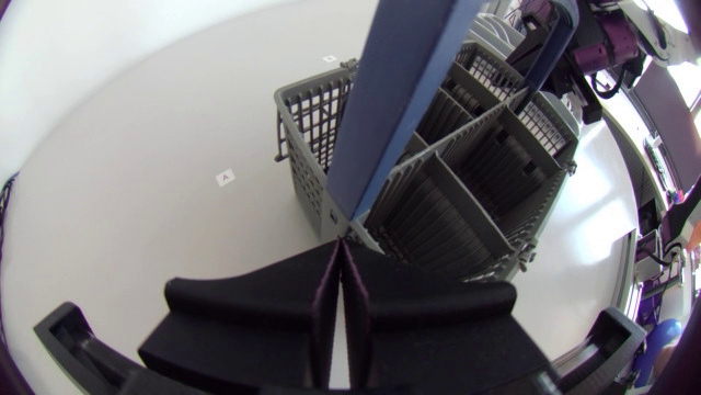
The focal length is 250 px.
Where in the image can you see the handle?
(400, 89)

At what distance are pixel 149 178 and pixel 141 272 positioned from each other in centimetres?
10.7

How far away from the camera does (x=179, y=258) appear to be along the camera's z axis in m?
0.185

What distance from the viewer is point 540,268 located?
206mm

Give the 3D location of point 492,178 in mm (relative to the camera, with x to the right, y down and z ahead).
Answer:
(157, -1, 223)

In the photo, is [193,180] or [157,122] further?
[157,122]

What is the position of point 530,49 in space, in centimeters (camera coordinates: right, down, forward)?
(19.4, -13.1, 17.1)

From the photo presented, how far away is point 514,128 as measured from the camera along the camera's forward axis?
186mm

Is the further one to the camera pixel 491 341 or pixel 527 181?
pixel 527 181

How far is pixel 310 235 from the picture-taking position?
0.211m

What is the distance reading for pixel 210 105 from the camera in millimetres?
279

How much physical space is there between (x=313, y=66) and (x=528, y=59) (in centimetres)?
28.0

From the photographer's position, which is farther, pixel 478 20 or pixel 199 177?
pixel 478 20

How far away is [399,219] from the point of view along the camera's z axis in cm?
19.1

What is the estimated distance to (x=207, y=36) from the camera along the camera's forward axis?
0.374m

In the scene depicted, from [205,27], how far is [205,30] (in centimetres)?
1.2

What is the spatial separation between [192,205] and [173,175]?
0.049 m

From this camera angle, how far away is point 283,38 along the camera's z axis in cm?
37.0
